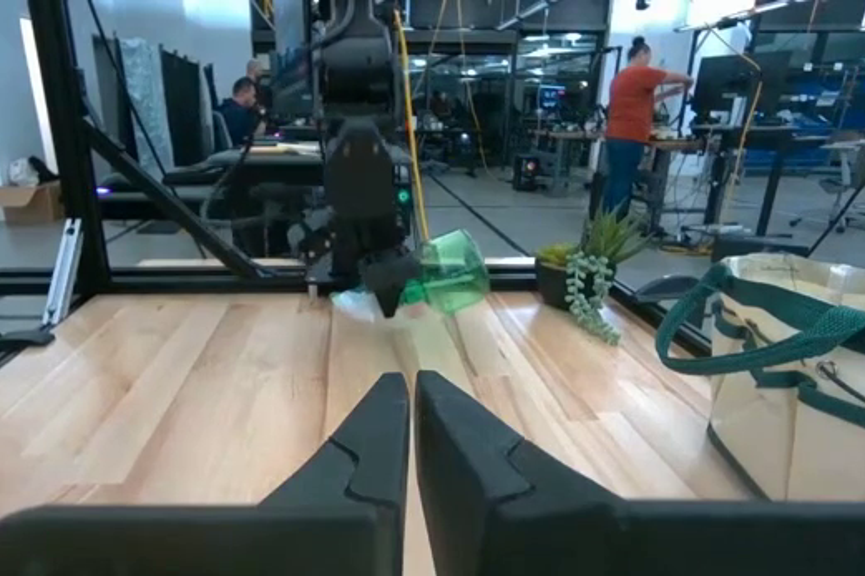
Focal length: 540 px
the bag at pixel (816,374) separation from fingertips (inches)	11.5
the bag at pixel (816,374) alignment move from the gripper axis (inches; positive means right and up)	(9.2, -3.1)
